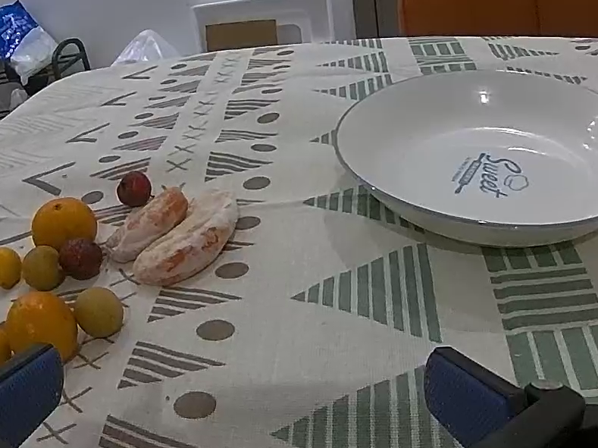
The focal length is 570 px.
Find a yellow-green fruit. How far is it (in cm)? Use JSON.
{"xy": [100, 310], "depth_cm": 28.2}
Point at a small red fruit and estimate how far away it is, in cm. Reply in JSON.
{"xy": [133, 190], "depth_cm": 38.8}
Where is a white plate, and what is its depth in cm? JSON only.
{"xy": [487, 156], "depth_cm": 36.0}
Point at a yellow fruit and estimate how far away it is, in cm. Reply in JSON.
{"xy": [41, 317], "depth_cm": 26.5}
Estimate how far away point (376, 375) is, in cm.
23.6
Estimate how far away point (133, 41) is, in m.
1.804
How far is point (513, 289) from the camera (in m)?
0.261
